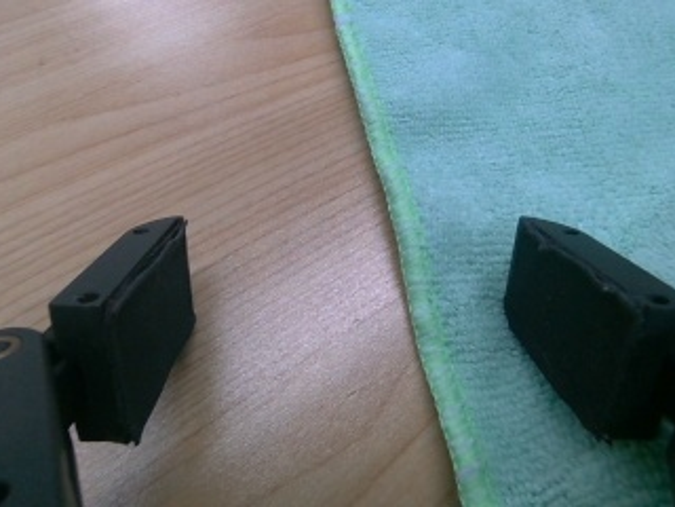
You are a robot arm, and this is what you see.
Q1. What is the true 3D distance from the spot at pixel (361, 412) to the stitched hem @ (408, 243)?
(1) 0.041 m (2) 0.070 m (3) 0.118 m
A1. 1

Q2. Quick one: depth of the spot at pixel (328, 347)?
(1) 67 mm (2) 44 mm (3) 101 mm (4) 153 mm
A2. 3

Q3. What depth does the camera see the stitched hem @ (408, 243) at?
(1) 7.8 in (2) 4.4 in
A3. 2

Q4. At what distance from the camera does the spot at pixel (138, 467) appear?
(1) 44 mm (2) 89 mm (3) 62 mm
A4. 2

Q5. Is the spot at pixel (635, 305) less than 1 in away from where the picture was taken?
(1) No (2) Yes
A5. 1

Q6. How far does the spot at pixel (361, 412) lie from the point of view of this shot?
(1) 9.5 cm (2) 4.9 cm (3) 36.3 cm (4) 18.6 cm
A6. 1

